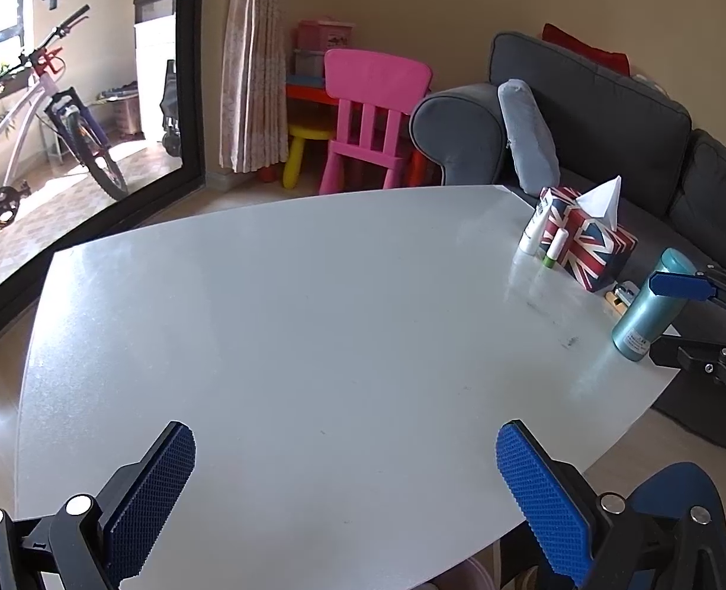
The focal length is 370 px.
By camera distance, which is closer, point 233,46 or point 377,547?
point 377,547

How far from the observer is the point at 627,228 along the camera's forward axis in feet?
2.75

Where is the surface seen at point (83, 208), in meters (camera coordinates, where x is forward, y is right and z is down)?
(1.291, -1.279, -0.434)

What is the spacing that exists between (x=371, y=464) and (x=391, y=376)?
0.09 meters

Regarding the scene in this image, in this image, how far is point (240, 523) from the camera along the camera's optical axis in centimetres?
21.9

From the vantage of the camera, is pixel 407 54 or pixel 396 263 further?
pixel 407 54

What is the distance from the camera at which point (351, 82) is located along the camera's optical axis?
1096mm

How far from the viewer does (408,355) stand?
36.4 centimetres

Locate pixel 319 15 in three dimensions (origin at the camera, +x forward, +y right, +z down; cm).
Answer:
(132.4, -18.2, -131.6)

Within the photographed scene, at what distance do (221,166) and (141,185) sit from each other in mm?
448

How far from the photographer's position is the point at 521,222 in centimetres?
64.2

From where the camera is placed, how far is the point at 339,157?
1.32 m

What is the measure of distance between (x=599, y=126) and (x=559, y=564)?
134.7 cm

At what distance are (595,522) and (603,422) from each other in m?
0.36

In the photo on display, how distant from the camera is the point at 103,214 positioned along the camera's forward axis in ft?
3.59

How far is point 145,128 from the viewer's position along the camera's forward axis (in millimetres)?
1938

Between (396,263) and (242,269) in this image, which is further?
(396,263)

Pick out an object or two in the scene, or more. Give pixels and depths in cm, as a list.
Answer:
- teal bottle (650, 307): 36.4 cm
